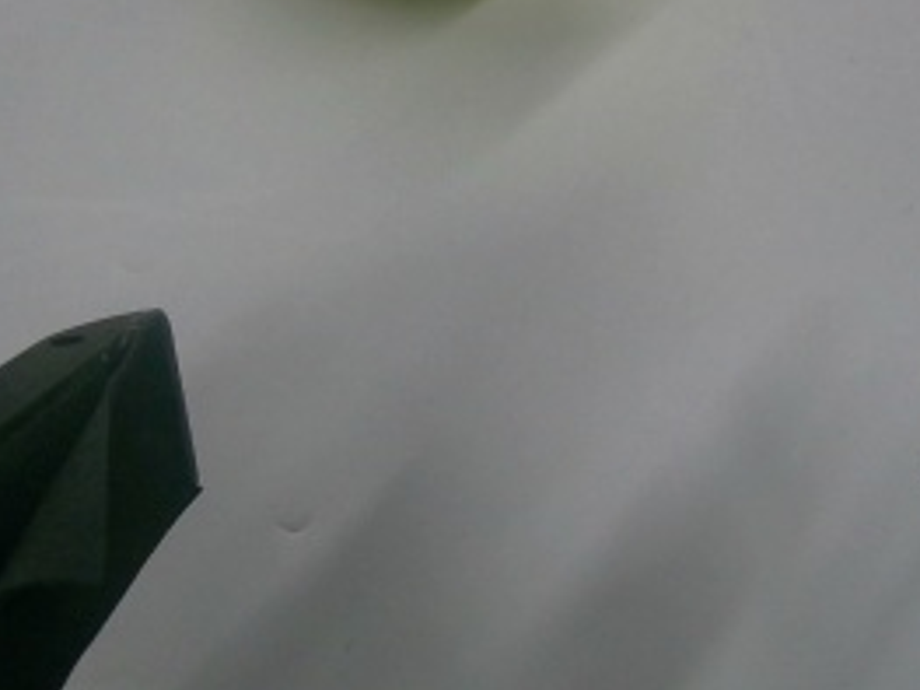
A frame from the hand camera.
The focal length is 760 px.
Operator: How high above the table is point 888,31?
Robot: Point 888,31 is 0.0 in above the table.
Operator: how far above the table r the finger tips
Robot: To bring its tips level with the table, the hand must descend 1.0 in.
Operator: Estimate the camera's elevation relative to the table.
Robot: The camera is 4.9 in above the table.
